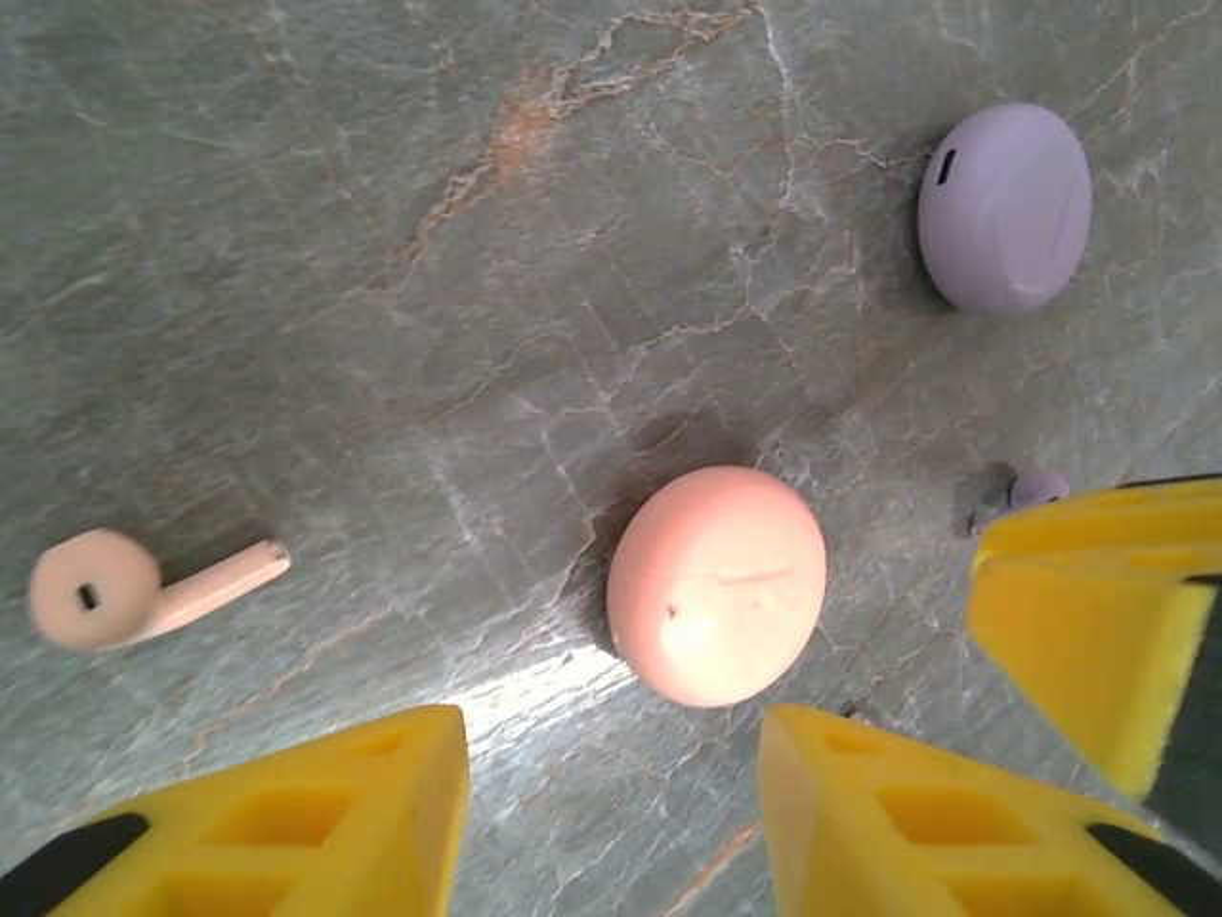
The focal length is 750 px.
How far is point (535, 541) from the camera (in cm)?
14.5
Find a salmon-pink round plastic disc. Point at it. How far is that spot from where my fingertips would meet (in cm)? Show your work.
Where the fingertips would meet: pixel (611, 738), depth: about 9.4 cm
Salmon-pink round plastic disc: pixel (718, 568), depth: about 14.2 cm
Forward = object depth - fingertip depth = 14.2 - 9.4 = 4.8 cm
Right of the fingertips: about 2.1 cm
Down from the fingertips: about -1.4 cm
Straight-line distance = sqrt(forward^2 + right^2 + down^2) = sqrt(4.8^2 + 2.1^2 + (-1.4)^2) = 5.4 cm
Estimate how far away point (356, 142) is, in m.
0.119
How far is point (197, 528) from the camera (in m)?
0.116
